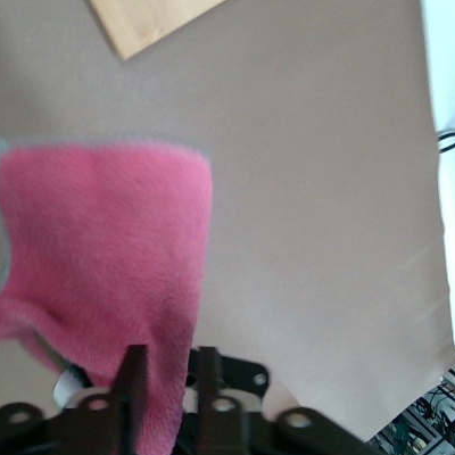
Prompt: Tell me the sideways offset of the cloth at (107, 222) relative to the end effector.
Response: Best guess: 2.4 cm left.

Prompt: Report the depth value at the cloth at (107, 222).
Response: The camera is 16.3 cm from the cloth at (107, 222).

